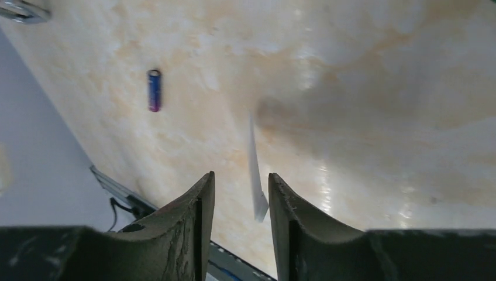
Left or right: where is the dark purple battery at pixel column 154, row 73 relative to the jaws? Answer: left
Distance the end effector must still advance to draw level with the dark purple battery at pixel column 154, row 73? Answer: 9.9 cm
